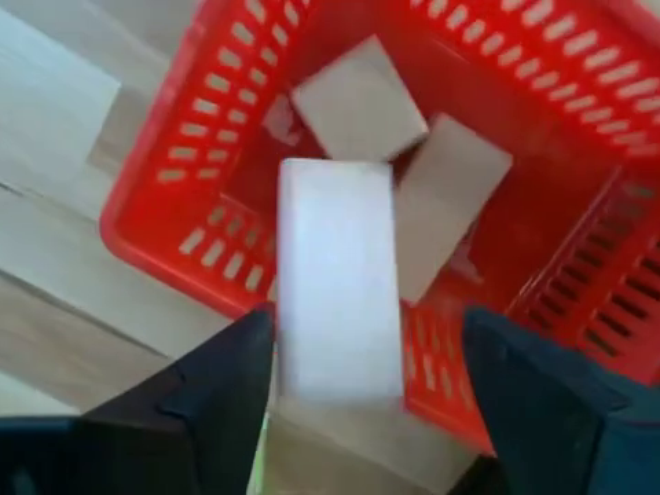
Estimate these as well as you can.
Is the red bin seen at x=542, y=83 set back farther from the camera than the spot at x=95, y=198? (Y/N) N.
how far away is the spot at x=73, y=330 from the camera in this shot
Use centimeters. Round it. 18
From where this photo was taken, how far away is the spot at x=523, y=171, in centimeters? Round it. 16
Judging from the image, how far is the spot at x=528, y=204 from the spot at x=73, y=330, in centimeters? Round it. 19
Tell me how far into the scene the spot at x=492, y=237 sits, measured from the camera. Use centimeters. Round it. 17
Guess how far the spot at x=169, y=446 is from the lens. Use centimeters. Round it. 5
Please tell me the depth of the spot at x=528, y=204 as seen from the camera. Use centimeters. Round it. 17
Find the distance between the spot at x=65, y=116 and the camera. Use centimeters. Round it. 16
